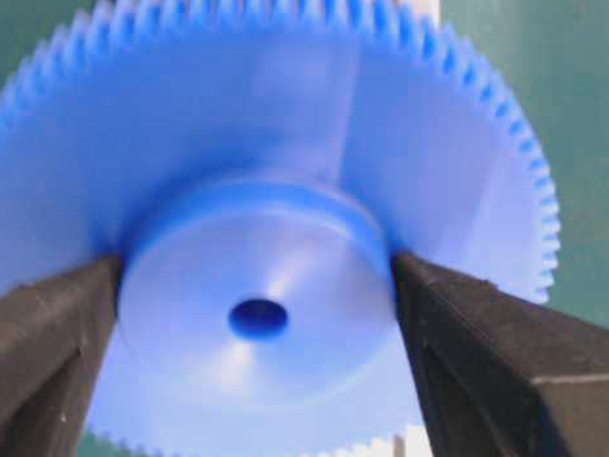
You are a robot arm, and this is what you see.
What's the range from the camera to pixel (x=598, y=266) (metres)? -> Roughly 0.247 m.
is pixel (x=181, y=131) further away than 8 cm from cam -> Yes.
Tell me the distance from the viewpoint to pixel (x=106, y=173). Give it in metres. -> Roughly 0.156 m.
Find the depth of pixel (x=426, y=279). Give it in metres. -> Roughly 0.137 m.
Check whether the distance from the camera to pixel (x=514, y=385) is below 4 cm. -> No.
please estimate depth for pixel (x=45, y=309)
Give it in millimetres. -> Roughly 131 mm.
